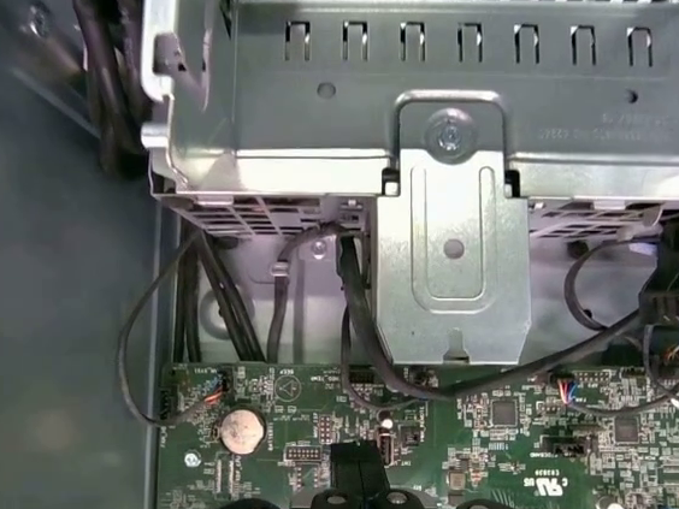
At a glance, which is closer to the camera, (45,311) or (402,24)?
(45,311)

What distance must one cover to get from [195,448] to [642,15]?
24.6cm

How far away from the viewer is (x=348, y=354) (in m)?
0.229

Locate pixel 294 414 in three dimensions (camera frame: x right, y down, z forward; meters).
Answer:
(-0.021, 0.075, 0.222)

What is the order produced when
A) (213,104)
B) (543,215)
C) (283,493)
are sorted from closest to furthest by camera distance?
(213,104) → (543,215) → (283,493)

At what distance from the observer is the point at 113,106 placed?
0.451 feet

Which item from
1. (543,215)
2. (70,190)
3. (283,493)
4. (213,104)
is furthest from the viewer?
(283,493)

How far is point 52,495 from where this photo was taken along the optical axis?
13.9 cm

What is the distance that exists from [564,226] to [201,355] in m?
0.182

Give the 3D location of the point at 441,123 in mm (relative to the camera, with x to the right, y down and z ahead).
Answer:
(33, -42, 155)

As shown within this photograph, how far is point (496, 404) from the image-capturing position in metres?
0.225

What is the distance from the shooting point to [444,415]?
22.4 centimetres

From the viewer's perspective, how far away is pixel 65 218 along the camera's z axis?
14.8 cm

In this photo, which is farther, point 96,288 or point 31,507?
point 96,288

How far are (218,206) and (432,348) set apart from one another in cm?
9.2

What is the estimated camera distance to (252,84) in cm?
15.5

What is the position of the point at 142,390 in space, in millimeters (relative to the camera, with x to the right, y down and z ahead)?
(-87, 60, 207)

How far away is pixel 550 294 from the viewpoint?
24.5cm

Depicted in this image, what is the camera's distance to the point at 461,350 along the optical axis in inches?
5.78

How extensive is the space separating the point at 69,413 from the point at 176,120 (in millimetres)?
109

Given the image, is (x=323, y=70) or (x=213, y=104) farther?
(x=323, y=70)

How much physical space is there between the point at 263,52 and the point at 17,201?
86 millimetres

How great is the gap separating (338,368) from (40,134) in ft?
0.502
